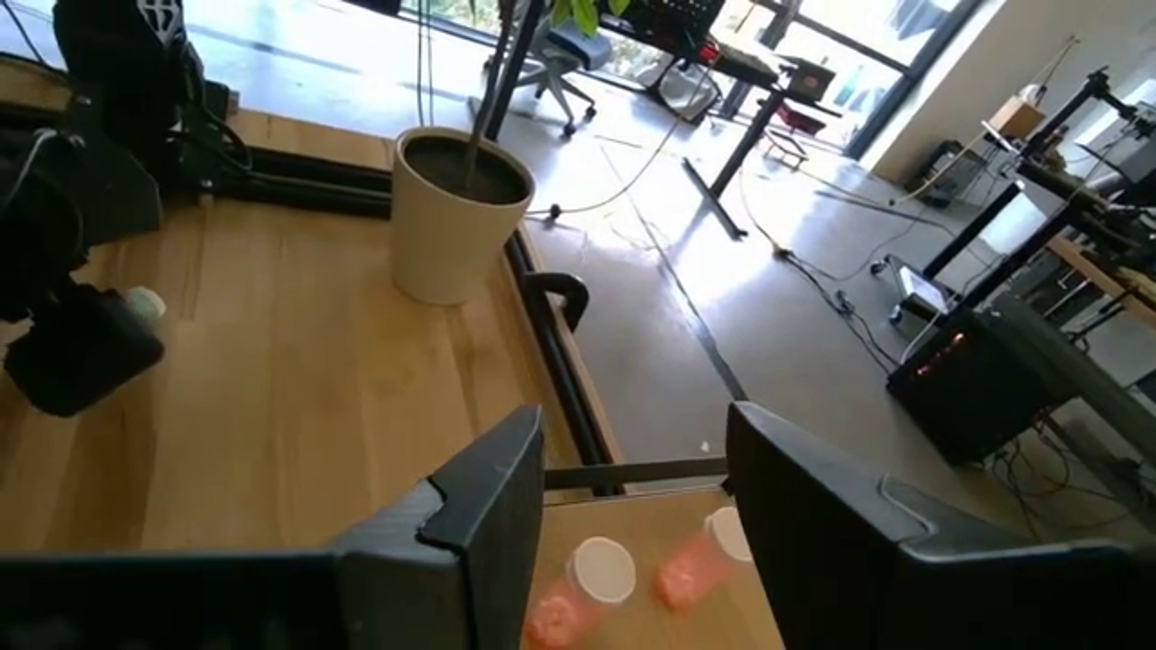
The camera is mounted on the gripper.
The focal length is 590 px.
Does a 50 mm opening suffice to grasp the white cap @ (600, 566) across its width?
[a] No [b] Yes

b

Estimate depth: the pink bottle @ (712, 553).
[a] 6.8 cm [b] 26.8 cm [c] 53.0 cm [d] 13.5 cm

b

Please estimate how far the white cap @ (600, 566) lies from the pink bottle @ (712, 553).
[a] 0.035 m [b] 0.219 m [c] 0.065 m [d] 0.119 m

c

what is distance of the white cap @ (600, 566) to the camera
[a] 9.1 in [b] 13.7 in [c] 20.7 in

a

